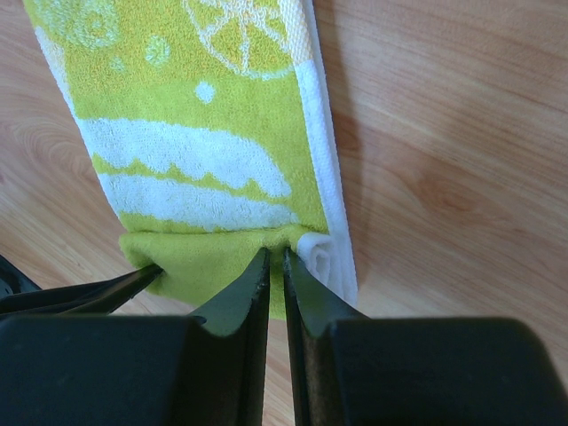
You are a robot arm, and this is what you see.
estimated depth of the point at (556, 130) = 9 cm
estimated depth of the point at (473, 179) = 11 cm
estimated depth of the point at (205, 149) = 14 cm
estimated depth of the point at (59, 97) = 19 cm
estimated depth of the point at (386, 133) = 11 cm
